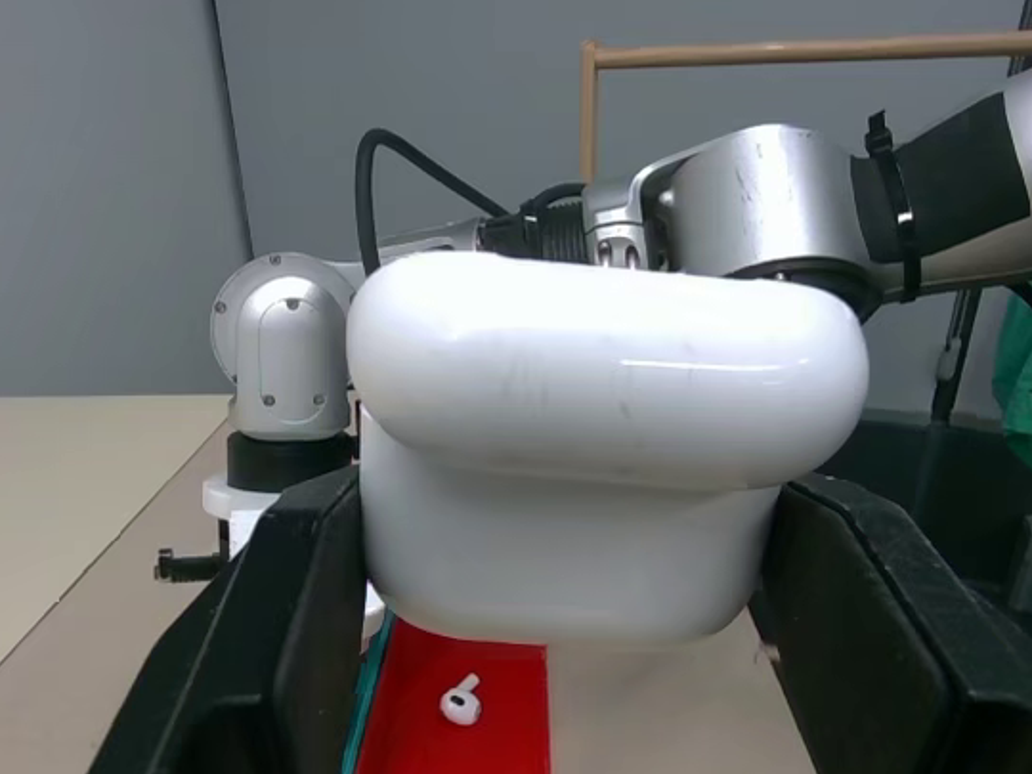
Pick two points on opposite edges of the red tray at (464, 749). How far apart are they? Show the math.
Real size ≈ 7.5 cm
Edge pixels: (361, 745), (548, 753)
Size in the image = √((548 − 361)² + (753 − 745)²) = 187 px
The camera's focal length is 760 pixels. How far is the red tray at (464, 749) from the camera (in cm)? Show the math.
Depth = focal length × real size ÷ size in the image = 760 × 7.5 ÷ 187 = 30.5 cm
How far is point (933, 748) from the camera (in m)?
0.061
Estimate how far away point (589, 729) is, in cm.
31.5
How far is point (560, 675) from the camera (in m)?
0.345
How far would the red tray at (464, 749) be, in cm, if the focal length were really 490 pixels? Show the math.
Depth = focal length × real size ÷ size in the image = 490 × 7.5 ÷ 187 = 19.7 cm
